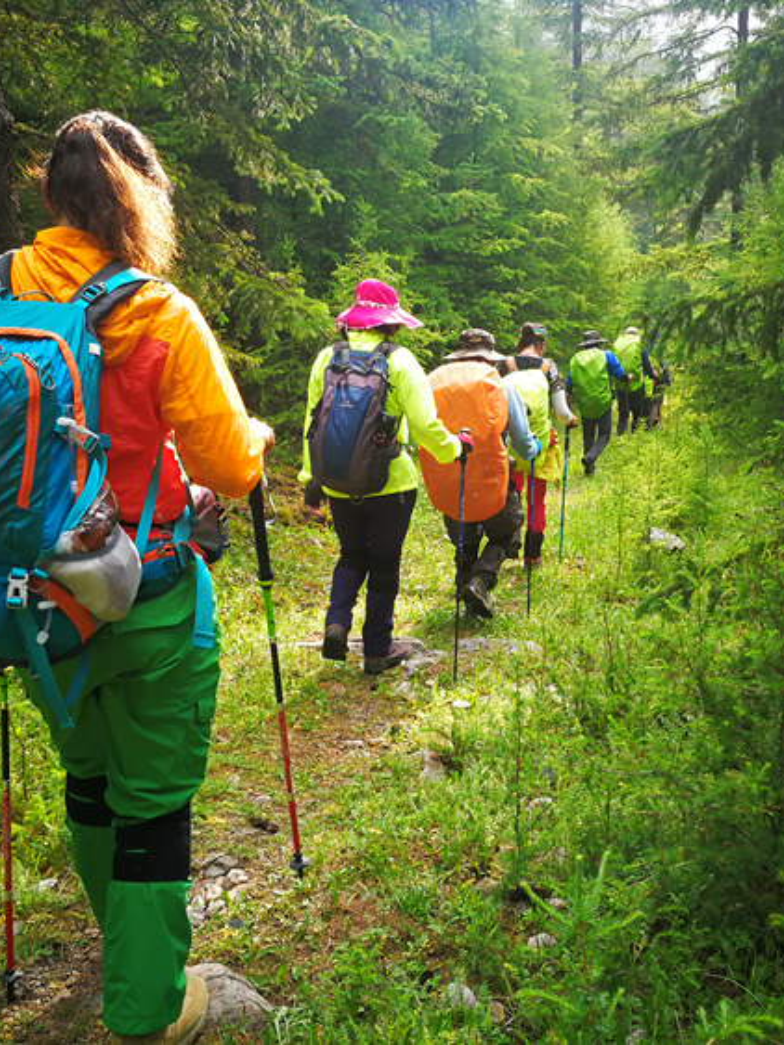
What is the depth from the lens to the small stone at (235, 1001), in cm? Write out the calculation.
Edges: (188, 967), (265, 1026)
Physical size across the view ~ 32.2 cm
Size in the image = sqrt((265 - 188)**2 + (1026 - 967)**2) = 97 px
Focal length ~ 820 px
Depth = focal length * physical size / size in the image = 820 * 32.2 / 97 = 272.2 cm
